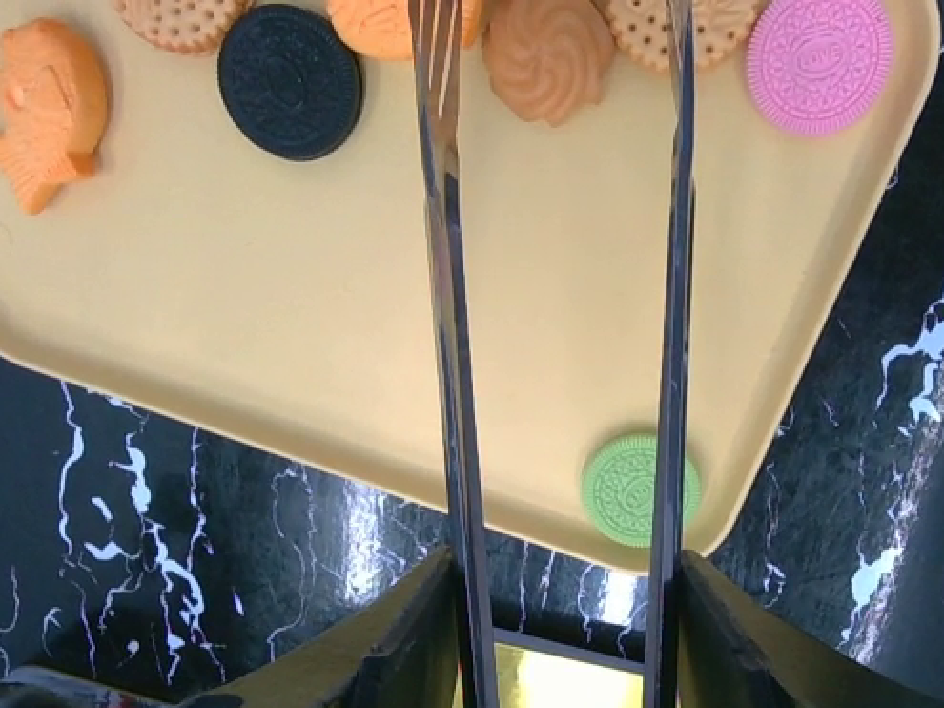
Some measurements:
[request] How far to go forward till I'm level with the tan cookie located at [185, 27]? A rough figure will do. Tell me briefly.
[reply] About 18 cm.
[request] Q: lateral offset of the orange cookie located at [50, 81] from the end effector's fingertips. A rough figure will do. Tell me briefly.
[reply] I'd say 17 cm left.
[request] How far is the tray located at [218, 285] from where the fingertips are? A rough figure will do. Tell me briefly.
[reply] The tray located at [218, 285] is 20 cm away.
[request] To center the gripper on the tan cookie located at [185, 27], go left or right? Tell me briefly.
[reply] That's left.
[request] With respect to the gripper, is the pink cookie located at [817, 52] located on the left or on the right? Tell me briefly.
[reply] Pretty sure it's right.
[request] Looking down the gripper's axis, how far ahead of the tips is the pink cookie located at [817, 52]? A rough figure will do. Tell me briefly.
[reply] 16 cm along the approach axis.
